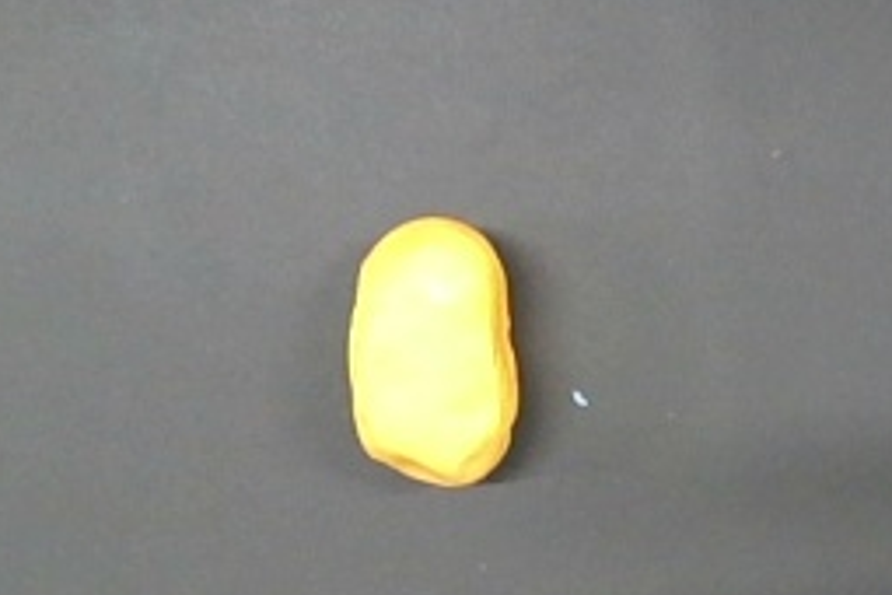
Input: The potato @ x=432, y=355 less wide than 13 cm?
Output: yes
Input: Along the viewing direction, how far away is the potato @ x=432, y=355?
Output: approximately 45.0 cm
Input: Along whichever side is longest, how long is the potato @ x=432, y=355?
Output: approximately 9.0 cm
